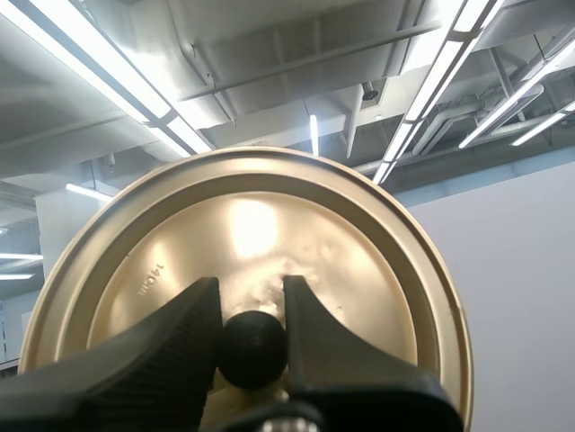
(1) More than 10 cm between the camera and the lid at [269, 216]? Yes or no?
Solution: yes
